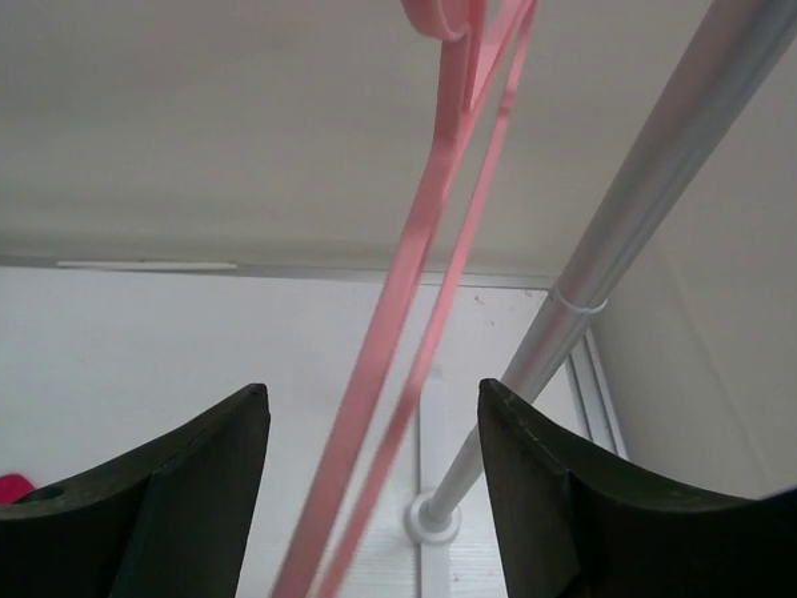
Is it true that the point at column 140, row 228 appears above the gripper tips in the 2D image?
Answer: Yes.
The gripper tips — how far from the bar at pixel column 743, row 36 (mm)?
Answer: 124mm.
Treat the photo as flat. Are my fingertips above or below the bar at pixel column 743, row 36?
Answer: Below.
